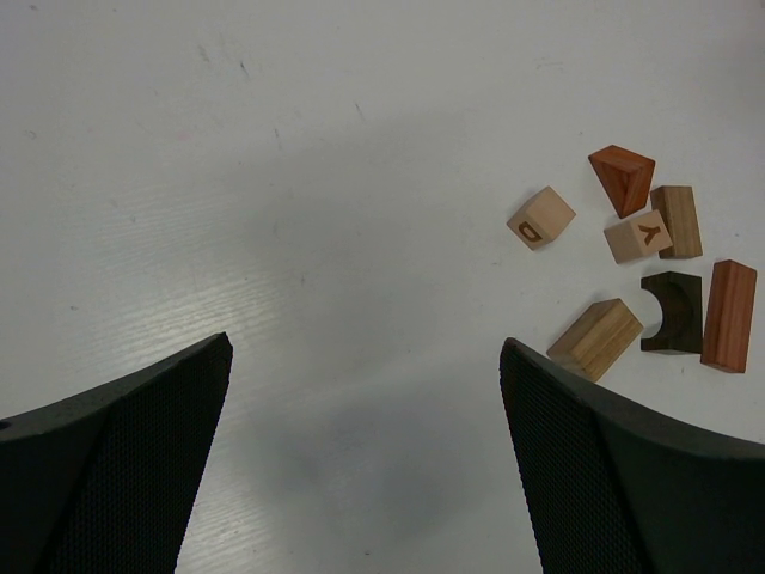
Prompt: If you widened the canvas to add room next to the reddish-brown bar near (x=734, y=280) on the side away from the tan cube near (x=543, y=218), which edge would you extend, right or left?
[a] left
[b] right
Response: [b] right

Prompt: Which is horizontally closer to the image's right edge, the reddish-brown bar or the tan cube near (x=543, y=218)?
[a] the reddish-brown bar
[b] the tan cube
Response: [a] the reddish-brown bar

